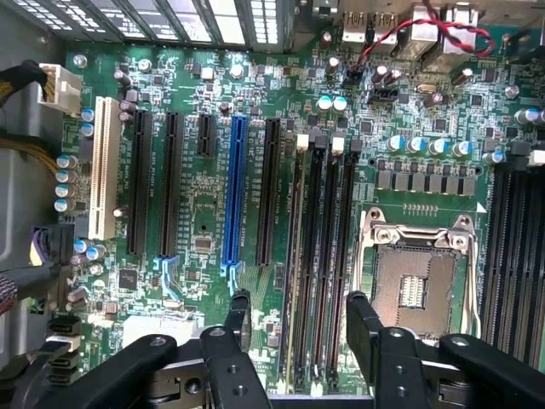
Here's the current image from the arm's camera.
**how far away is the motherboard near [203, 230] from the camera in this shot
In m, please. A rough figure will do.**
0.21 m

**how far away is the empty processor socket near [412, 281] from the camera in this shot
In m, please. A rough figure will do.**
0.21 m

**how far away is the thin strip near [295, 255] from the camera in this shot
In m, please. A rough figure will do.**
0.21 m

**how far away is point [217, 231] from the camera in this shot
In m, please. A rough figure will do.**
0.21 m

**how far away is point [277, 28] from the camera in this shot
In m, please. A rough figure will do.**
0.18 m

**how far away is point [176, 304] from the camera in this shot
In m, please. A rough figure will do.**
0.22 m

